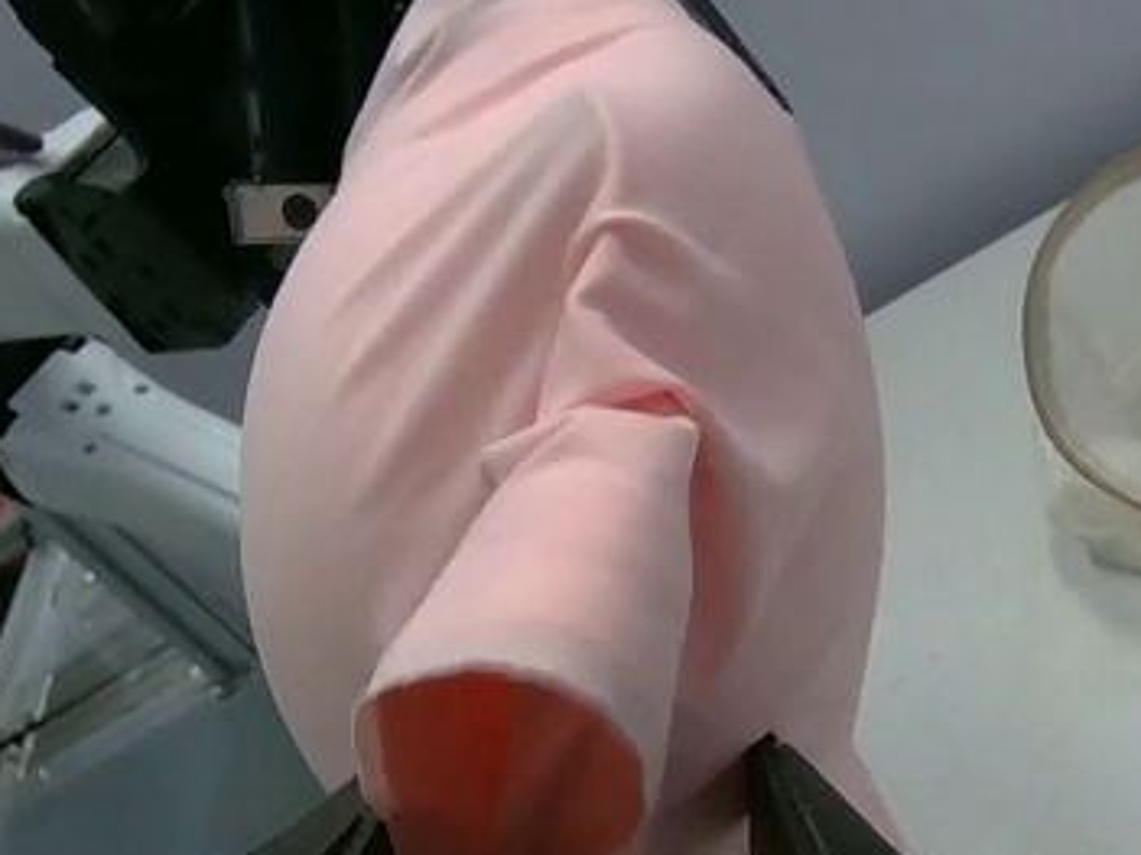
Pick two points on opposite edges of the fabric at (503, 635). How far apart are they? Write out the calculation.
True span ≈ 7.4 cm
Edge pixels: (258, 635), (866, 635)
Apparent span = 866 - 258 = 608 px
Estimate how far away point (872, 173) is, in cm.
73.7
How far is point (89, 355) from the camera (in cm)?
53.2
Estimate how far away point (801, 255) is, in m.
0.152
